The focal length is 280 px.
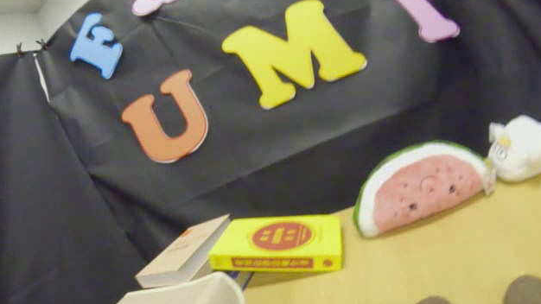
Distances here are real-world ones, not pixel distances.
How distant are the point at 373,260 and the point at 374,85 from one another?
576mm

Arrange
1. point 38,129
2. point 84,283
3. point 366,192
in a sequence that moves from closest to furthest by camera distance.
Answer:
point 366,192, point 84,283, point 38,129

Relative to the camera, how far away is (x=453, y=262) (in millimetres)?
329

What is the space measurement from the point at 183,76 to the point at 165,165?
1.252ft

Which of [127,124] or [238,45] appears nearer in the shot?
[238,45]

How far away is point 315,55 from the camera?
809 millimetres

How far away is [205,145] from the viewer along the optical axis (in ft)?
3.037

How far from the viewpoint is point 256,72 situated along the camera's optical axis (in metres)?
0.860

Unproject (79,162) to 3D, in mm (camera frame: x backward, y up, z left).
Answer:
(-1054, -10, 850)

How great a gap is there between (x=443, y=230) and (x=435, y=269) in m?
0.124

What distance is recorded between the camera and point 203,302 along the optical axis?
212 mm

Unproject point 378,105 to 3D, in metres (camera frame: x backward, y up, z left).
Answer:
(-0.782, 0.172, -0.320)

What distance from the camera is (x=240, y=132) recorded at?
0.893m

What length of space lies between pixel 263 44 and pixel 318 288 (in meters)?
0.795

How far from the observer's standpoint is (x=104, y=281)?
812mm

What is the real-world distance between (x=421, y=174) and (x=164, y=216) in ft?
2.858

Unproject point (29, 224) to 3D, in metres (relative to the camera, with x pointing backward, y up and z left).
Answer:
(-0.720, -0.251, 0.896)

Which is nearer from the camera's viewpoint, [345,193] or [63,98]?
[345,193]

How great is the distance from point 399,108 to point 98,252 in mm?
1219

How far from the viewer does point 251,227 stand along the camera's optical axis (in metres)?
0.580

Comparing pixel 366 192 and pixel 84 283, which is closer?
pixel 366 192

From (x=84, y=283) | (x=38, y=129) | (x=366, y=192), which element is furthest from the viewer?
(x=38, y=129)

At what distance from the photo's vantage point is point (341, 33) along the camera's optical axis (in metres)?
0.776
